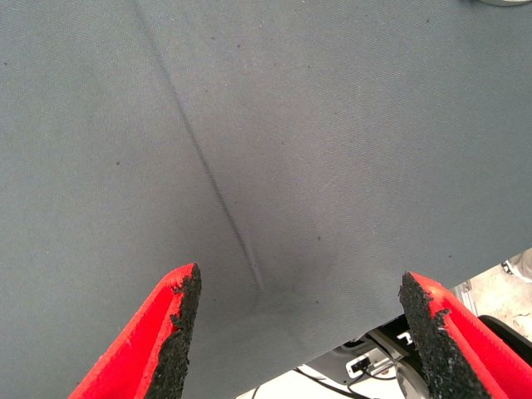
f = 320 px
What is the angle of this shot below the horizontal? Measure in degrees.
Approx. 75°.
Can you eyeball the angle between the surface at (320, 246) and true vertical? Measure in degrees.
Approx. 90°.
